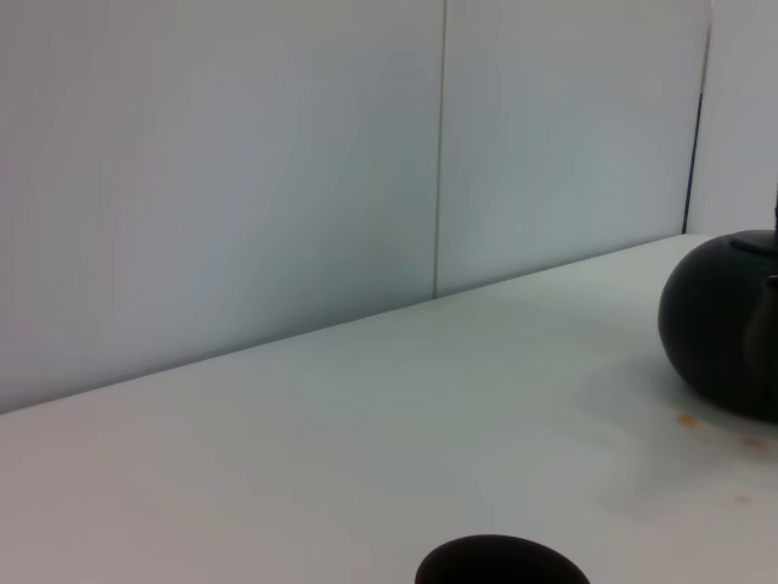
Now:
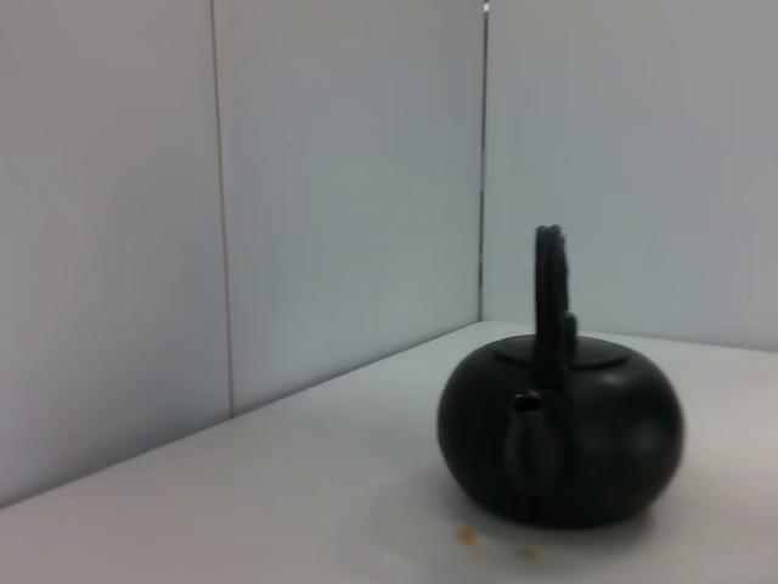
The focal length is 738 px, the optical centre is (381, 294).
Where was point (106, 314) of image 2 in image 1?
[336, 189]
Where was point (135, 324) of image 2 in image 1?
[359, 201]
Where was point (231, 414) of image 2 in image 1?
[434, 295]
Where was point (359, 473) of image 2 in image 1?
[567, 357]
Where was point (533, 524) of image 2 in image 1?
[758, 418]
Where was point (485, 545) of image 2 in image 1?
[707, 430]
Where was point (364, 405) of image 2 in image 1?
[566, 300]
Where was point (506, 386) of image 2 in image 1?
[747, 273]
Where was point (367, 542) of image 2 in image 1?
[582, 414]
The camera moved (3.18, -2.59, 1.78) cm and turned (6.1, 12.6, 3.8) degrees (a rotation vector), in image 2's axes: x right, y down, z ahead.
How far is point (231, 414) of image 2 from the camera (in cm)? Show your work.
Same point in image 1: (434, 295)
Lens distortion: small
Without the rotation = (434, 295) rotated by (-6.1, -12.6, -3.8) degrees = (273, 376)
Parallax in x = 273 - 231 = 42 px
Pixels from centre = 273 - 381 = -108 px
Depth = (focal length * move right - pixels from centre * move ahead) / parallax = (738 * 3.18 - (-108) * 1.78) / 42 = (2346.84 - (-192.24)) / 42 = 2539.08 / 42 = 60.5 cm
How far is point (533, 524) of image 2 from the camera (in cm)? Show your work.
Same point in image 1: (758, 418)
Lens distortion: small
Without the rotation = (758, 418) rotated by (-6.1, -12.6, -3.8) degrees = (586, 468)
Parallax in y = 468 - 524 = -56 px
Pixels from centre = 468 - 294 = 174 px
Depth = (focal length * move down - pixels from centre * move ahead) / parallax = (738 * (-2.59) - 174 * 1.78) / (-56) = (-1911.42 - 309.72) / (-56) = -2221.14 / (-56) = 39.7 cm
